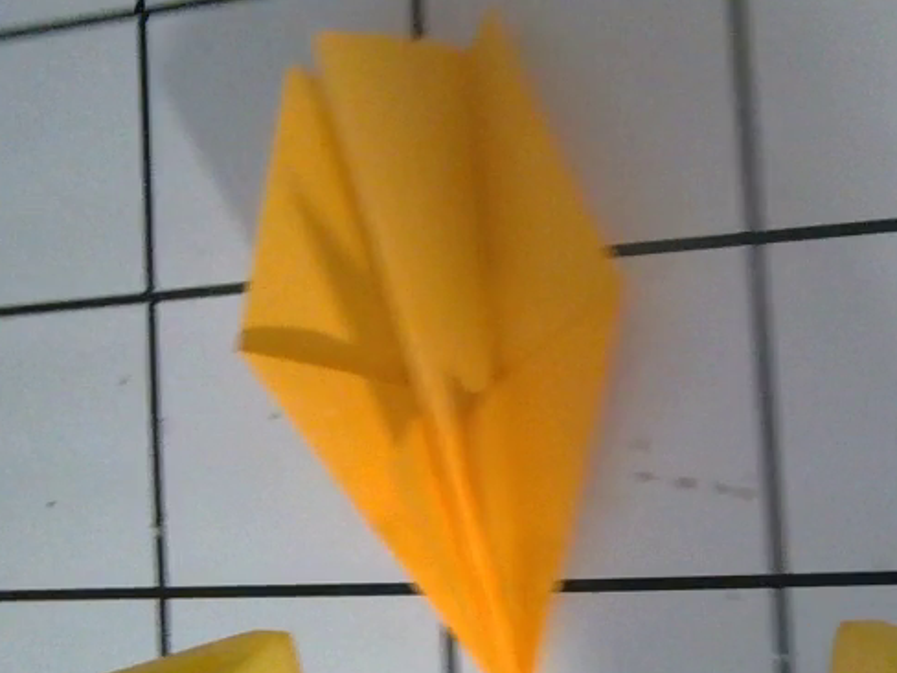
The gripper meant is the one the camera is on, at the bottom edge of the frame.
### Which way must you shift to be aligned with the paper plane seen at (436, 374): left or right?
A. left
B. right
A

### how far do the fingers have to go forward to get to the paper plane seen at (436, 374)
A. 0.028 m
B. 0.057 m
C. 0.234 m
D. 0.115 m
D

